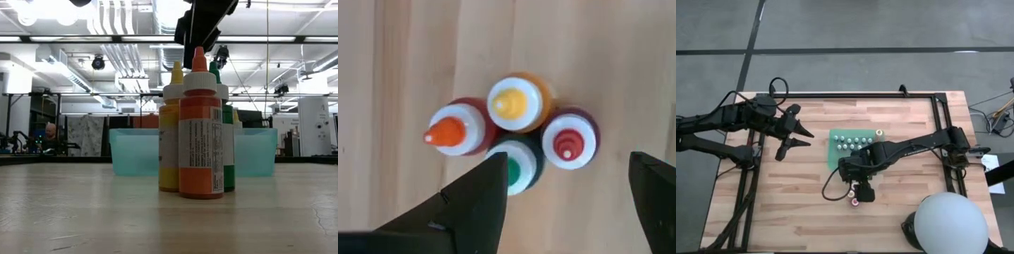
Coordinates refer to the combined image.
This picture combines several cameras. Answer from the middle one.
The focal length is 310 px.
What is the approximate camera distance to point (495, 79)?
0.255 m

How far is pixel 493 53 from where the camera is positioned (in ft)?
0.830

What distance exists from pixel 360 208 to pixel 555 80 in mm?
210

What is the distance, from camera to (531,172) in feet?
0.530

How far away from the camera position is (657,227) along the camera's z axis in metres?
0.083

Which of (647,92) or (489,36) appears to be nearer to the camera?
(647,92)

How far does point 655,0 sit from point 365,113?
0.260m

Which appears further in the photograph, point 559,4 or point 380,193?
point 380,193

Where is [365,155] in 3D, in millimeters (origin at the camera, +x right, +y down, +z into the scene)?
(-124, 25, 290)

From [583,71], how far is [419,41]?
0.140 metres

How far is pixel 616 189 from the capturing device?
0.788ft

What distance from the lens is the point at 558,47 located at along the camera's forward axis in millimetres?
240

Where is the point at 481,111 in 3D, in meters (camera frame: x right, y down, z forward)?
(-0.013, -0.009, 0.172)

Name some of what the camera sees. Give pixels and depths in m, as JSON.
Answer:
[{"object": "green-tipped bottle", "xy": [517, 165], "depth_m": 0.158}, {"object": "red-tipped bottle", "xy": [569, 139], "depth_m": 0.148}, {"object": "yellow-tipped bottle", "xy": [518, 102], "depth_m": 0.151}, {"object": "orange-tipped bottle", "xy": [456, 129], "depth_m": 0.158}]

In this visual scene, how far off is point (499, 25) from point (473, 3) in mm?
28

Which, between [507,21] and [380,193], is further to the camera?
[380,193]

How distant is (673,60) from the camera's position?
219mm

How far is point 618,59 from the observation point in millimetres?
229
